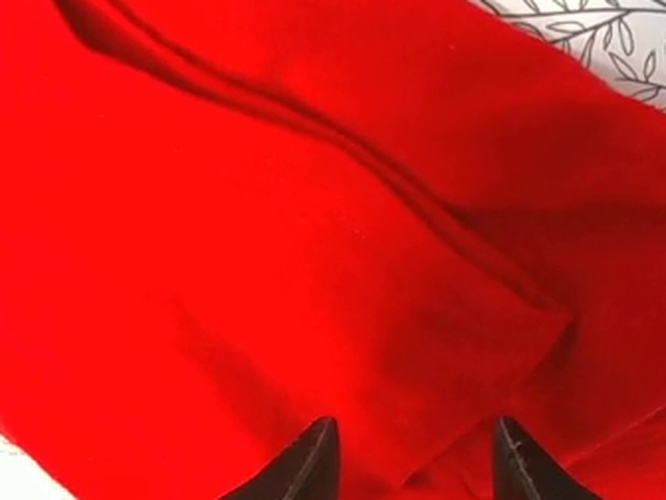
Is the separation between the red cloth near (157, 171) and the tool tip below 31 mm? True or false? False
